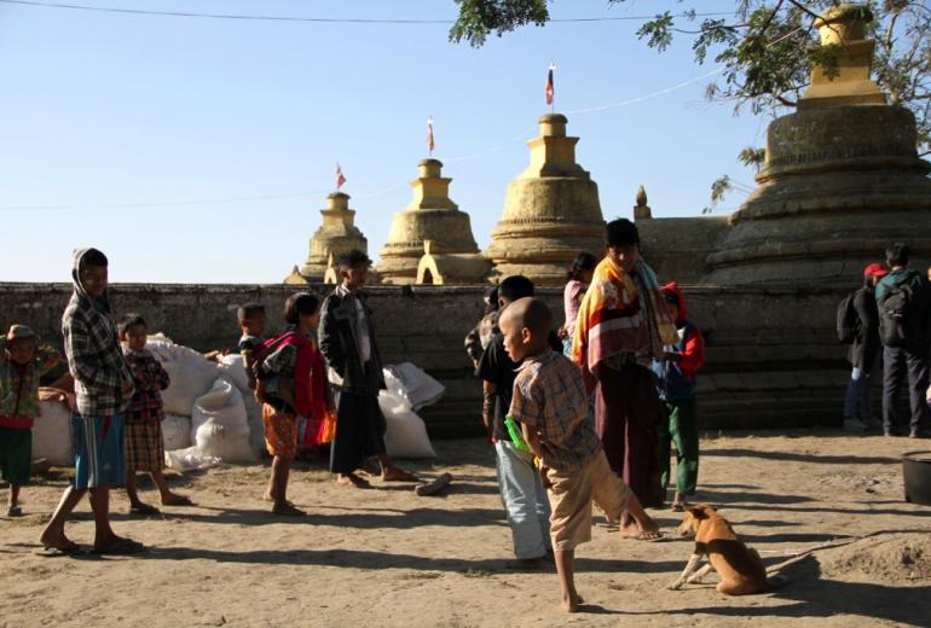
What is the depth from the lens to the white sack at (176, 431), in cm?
779.1
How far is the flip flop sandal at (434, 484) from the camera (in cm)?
661.7
